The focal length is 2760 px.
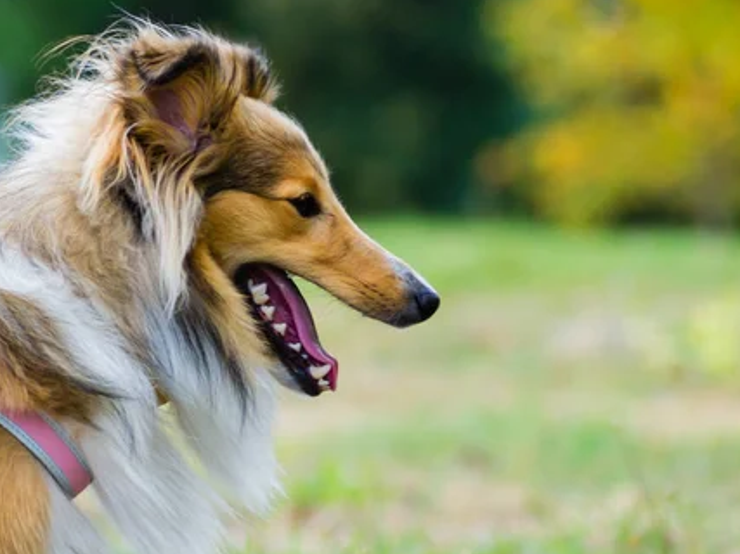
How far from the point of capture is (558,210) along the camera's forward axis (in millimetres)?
56659

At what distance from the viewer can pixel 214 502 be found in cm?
654

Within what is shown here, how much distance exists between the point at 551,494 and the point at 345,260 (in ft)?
23.8

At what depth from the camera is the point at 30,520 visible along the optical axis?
219 inches

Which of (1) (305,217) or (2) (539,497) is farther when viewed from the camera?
(2) (539,497)

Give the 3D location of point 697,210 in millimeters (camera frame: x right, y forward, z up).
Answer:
(6743, 56777, 1374)

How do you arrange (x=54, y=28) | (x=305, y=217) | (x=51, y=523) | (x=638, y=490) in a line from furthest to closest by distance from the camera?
(x=54, y=28), (x=638, y=490), (x=305, y=217), (x=51, y=523)

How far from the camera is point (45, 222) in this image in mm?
6139

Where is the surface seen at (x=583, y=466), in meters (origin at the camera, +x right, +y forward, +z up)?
(1.18, 15.26, -1.05)

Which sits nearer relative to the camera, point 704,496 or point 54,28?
point 704,496

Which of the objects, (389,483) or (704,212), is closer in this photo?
(389,483)

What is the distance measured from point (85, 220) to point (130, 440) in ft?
1.68

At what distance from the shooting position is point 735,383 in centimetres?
2167

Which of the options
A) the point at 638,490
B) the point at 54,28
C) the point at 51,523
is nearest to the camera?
the point at 51,523

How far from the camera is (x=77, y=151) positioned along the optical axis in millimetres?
6385

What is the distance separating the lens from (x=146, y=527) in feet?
20.2

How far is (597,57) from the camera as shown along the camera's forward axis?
50064 millimetres

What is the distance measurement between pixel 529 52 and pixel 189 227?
47.8 metres

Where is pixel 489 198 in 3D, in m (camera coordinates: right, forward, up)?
(2.79, 64.40, 1.84)

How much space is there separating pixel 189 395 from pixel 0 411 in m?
0.81

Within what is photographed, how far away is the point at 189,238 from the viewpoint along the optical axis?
20.3 ft

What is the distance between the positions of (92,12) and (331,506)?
56609 millimetres

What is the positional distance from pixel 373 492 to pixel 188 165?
7403 mm
